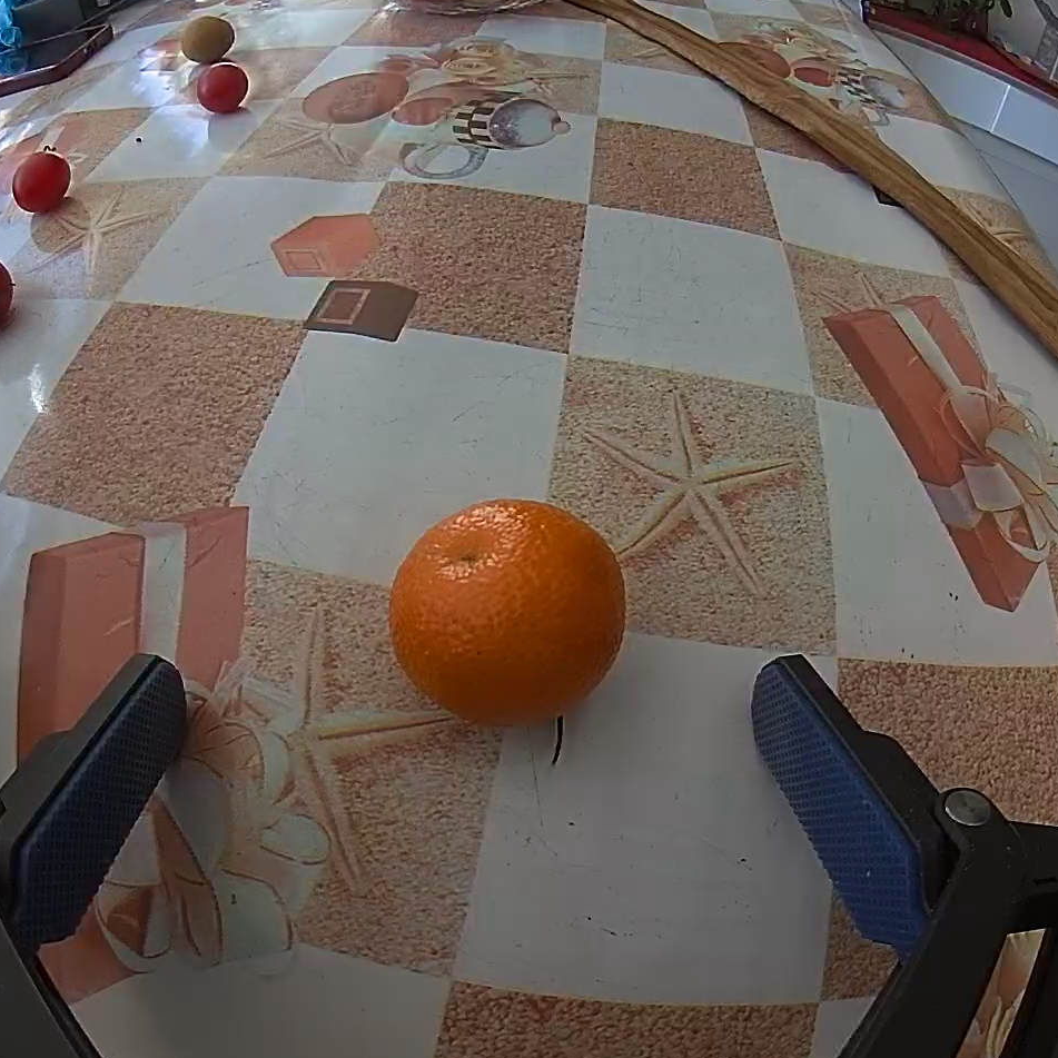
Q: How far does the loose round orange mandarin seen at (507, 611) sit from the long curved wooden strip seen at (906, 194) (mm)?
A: 216 millimetres
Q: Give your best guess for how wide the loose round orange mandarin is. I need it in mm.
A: 35 millimetres
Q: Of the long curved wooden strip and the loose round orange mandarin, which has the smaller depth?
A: the loose round orange mandarin
